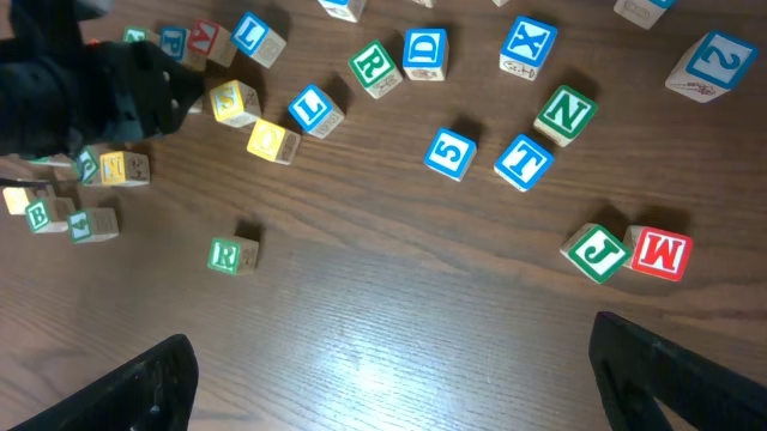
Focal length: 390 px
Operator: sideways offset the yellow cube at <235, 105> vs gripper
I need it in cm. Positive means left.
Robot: 12.9
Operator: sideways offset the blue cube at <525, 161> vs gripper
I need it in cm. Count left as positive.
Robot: -10.3
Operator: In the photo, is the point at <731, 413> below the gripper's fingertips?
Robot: yes
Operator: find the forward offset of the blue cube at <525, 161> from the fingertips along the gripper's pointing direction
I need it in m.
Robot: 0.196
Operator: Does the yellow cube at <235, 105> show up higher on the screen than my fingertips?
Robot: yes
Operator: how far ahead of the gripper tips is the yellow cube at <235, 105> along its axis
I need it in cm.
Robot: 27.8
